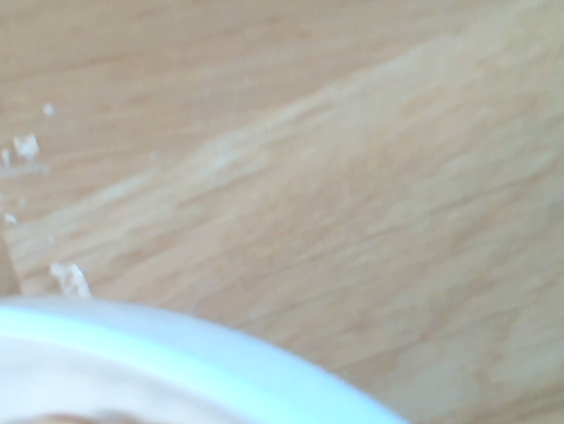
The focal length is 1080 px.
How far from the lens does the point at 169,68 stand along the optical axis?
6.78 inches

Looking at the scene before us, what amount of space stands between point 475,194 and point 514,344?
2.2 centimetres

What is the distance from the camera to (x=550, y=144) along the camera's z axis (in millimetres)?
159

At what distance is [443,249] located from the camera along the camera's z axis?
16.1 cm

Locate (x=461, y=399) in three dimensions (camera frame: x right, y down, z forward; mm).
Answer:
(25, 26, 158)

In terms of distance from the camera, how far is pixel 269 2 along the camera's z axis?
0.170 meters

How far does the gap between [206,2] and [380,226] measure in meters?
0.045

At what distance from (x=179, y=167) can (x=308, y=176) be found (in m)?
0.021

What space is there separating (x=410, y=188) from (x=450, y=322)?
2.0 centimetres

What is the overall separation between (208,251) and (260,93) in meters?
0.026

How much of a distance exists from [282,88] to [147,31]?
0.025m

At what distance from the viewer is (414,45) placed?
0.164 metres

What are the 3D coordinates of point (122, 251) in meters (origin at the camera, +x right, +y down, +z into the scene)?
(-0.025, 0.006, 0.171)

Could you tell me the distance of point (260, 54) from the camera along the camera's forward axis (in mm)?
169

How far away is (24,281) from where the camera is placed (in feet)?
0.571

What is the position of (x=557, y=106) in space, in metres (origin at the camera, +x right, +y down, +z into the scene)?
(0.039, -0.015, 0.159)

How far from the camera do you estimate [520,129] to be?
0.160 m

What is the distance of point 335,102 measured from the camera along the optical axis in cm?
16.6
